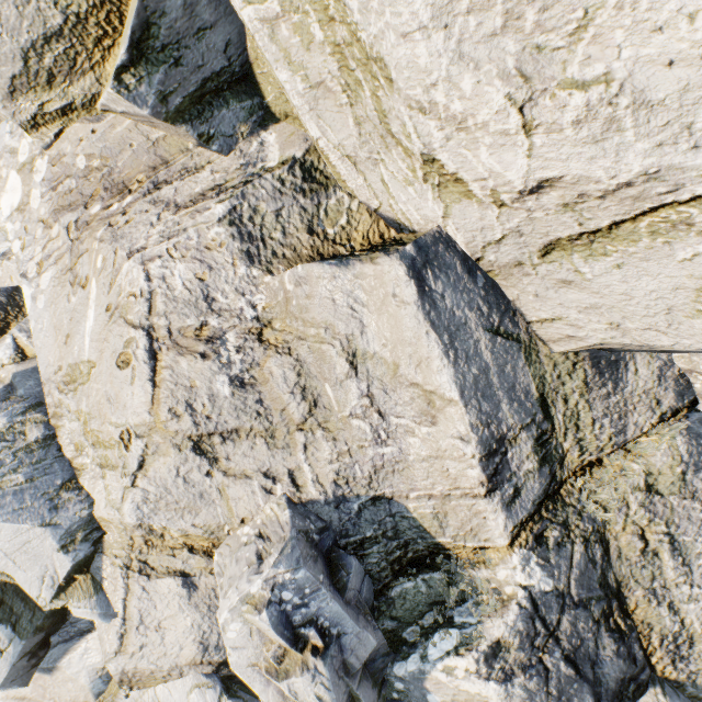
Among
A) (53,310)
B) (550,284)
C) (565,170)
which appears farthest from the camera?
(53,310)

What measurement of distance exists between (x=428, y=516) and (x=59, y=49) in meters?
10.6

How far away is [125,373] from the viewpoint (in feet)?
21.8

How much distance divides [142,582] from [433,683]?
19.3 ft

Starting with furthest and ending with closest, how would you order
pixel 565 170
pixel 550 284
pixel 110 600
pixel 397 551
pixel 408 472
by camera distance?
pixel 110 600
pixel 397 551
pixel 408 472
pixel 550 284
pixel 565 170

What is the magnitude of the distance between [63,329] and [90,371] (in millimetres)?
1238

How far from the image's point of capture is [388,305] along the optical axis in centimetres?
554

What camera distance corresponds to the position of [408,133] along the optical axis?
4.43m

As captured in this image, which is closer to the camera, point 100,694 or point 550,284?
point 550,284

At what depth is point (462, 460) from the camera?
579cm

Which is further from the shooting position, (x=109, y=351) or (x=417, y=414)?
(x=109, y=351)

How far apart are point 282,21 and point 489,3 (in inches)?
114

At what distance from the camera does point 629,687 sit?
22.8 feet

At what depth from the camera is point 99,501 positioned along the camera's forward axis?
707 cm

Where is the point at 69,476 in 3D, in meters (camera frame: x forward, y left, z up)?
(7.33, 5.88, -2.62)

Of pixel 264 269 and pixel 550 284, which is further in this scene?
pixel 264 269

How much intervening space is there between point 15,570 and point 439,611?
8.28m

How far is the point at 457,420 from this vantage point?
5613 mm

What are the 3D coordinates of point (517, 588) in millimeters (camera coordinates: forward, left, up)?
(6129, -2902, -4147)

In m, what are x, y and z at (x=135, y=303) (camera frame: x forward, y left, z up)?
(6.45, 3.96, 0.88)

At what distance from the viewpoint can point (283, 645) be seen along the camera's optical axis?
5422mm

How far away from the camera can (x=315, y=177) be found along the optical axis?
19.8 feet

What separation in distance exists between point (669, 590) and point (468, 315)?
6.97 metres
